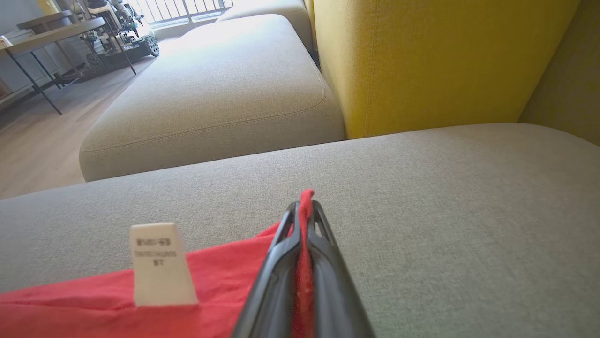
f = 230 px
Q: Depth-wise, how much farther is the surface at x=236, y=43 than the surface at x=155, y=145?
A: 12.7 inches
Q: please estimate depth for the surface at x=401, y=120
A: 16.0 inches
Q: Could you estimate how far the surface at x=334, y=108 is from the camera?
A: 19.0 inches
